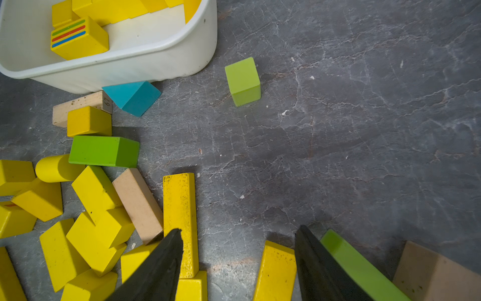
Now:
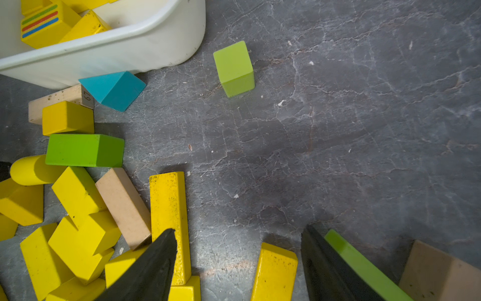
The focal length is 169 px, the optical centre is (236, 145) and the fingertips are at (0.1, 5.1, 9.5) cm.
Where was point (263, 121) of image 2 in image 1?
[268, 129]
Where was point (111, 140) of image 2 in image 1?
[129, 142]
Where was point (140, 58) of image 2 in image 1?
[159, 69]
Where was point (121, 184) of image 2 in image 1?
[136, 183]
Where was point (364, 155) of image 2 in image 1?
[359, 161]
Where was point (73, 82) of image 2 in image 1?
[96, 88]
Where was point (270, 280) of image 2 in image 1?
[272, 274]
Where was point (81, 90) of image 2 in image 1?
[102, 96]
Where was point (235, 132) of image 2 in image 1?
[242, 138]
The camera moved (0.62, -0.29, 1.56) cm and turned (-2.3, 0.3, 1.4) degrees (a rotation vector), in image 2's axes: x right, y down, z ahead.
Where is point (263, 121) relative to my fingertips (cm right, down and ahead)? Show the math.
Match in image 1: (268, 129)
Lens distortion: small
Without the rotation = (268, 129) rotated by (2.3, -0.3, -1.4) degrees = (267, 121)
Disparity in x = 267 − 263 = 4 px, too small to triangulate
Estimated depth ≈ 16.8 cm
Right of the camera ≈ 2.7 cm
Down from the camera ≈ -2.2 cm
From the fingertips = (right, down, depth) − fingertips = (2.7, -2.2, 16.8) − (0.1, 5.1, 9.5) = (2.6, -7.3, 7.3) cm
Between the fingers? no
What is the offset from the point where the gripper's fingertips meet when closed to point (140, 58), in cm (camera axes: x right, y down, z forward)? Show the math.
Match in image 1: (159, 69)
Lens distortion: small
Without the rotation = (159, 69) rotated by (2.3, -0.3, -1.4) degrees = (154, 62)
Disparity in x = 154 − 140 = 14 px
Pixels from centre = 154 − 236 = -82 px
Depth = (focal length × move right − pixels from centre × move ahead) ÷ disparity = (169 × 0.62 − (-82) × 1.56) ÷ 14 = (104.78 − (-127.92)) ÷ 14 = 232.7 ÷ 14 = 16.6 cm
Right of the camera ≈ -9.4 cm
Down from the camera ≈ -8.0 cm
From the fingertips = (right, down, depth) − fingertips = (-9.4, -8.0, 16.6) − (0.1, 5.1, 9.5) = (-9.5, -13.1, 7.1) cm
Between the fingers? no
